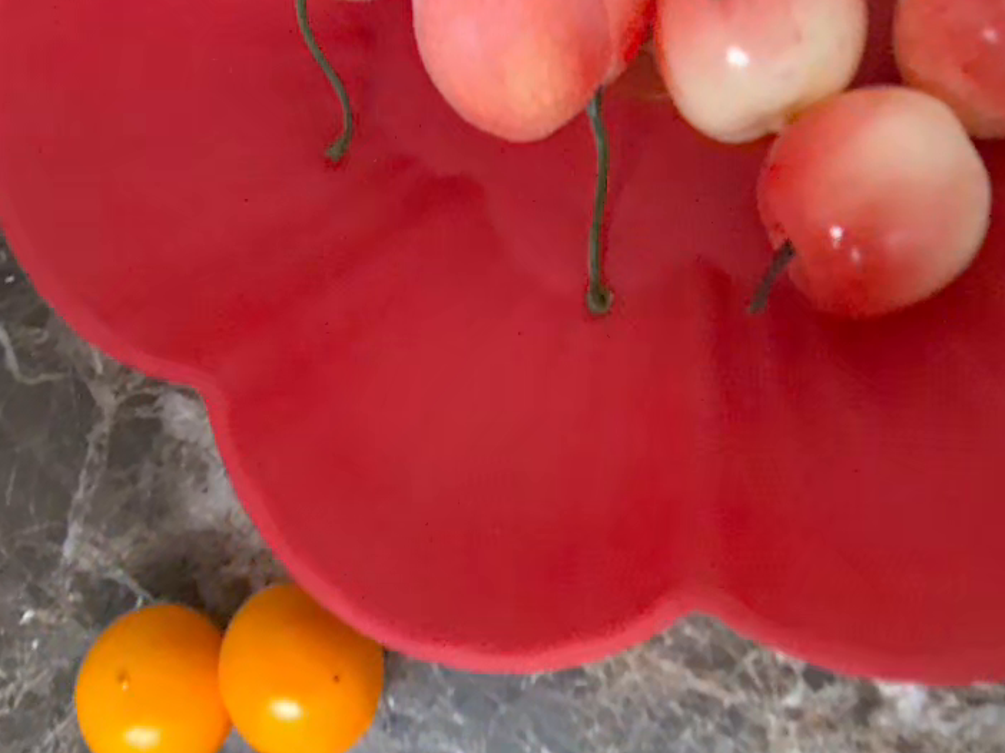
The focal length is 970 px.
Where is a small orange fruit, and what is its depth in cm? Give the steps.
Location: (146, 682)
Endpoints: (76, 702), (217, 687)
Apparent span = sqrt((217 - 76)^2 + (702 - 687)^2) = 142 px
Real span ≈ 2.8 cm
Distance from the camera = focal length * real span / apparent span = 970 * 2.8 / 142 = 19.1 cm
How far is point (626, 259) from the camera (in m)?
0.193
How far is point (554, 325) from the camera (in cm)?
19.1
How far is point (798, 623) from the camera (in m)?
0.139
